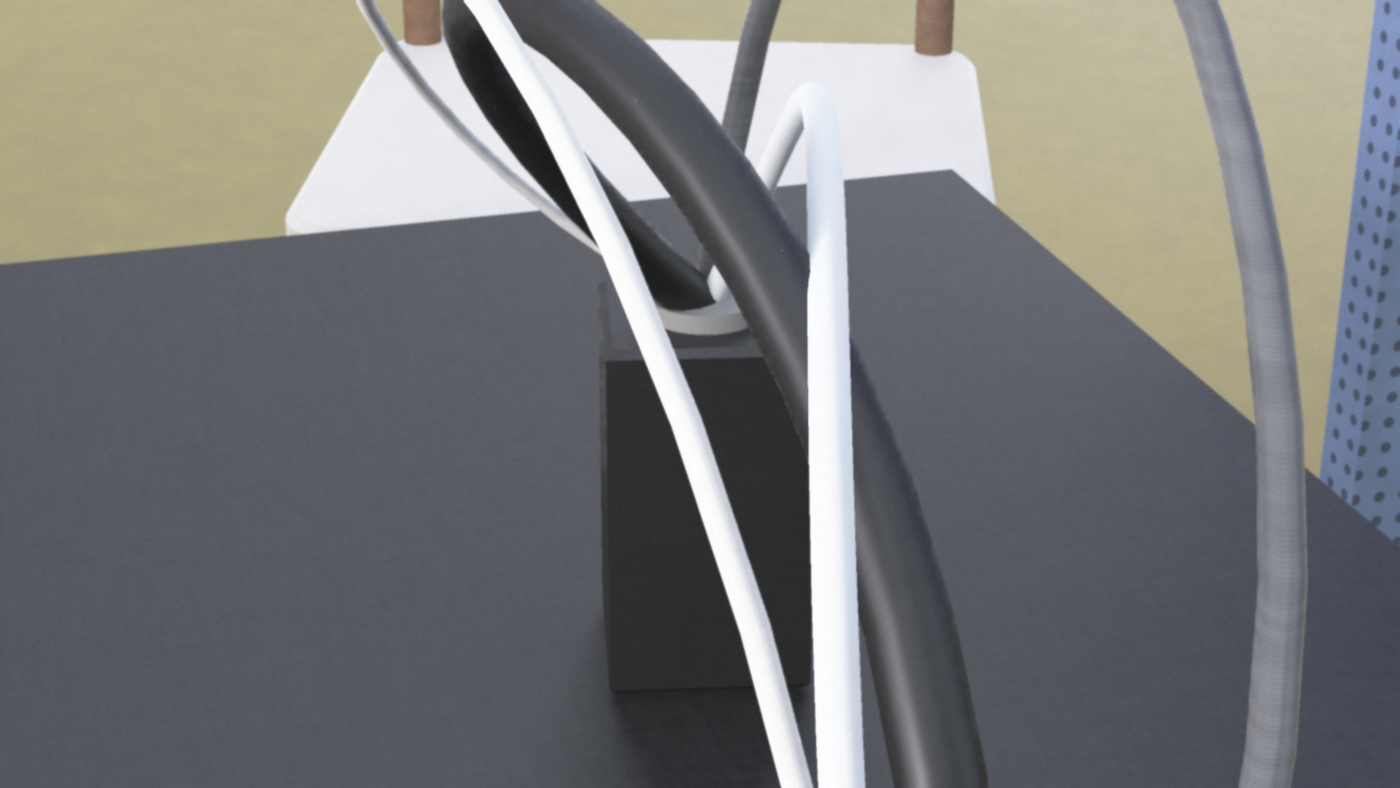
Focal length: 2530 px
Give the depth of the spot at (586, 528) relative to the camera.
(A) 42.1 centimetres (B) 75.7 centimetres (C) 136.3 centimetres (D) 23.4 centimetres
Answer:
B
Estimate depth: the spot at (665, 544).
(A) 65.2 centimetres (B) 37.6 centimetres
Answer:
A
Check: the spot at (715, 654) nearer than 50 centimetres to camera?
(A) Yes (B) No
Answer:
B
If I'm looking through this camera, how far away is the spot at (651, 478)?
(A) 265.0 centimetres (B) 64.3 centimetres (C) 130.6 centimetres (D) 537.8 centimetres
Answer:
B
If I'm looking through this camera, how far away is the spot at (644, 247)?
(A) 128.0 centimetres (B) 62.0 centimetres (C) 264.3 centimetres (D) 545.9 centimetres
Answer:
B
What's the range from the camera to the spot at (685, 315)?
(A) 63.8 centimetres (B) 38.4 centimetres (C) 106.1 centimetres (D) 23.1 centimetres
Answer:
A
Let me check the distance from the spot at (651, 478) to the spot at (665, 544).
(A) 1.9 centimetres (B) 4.2 centimetres
Answer:
A
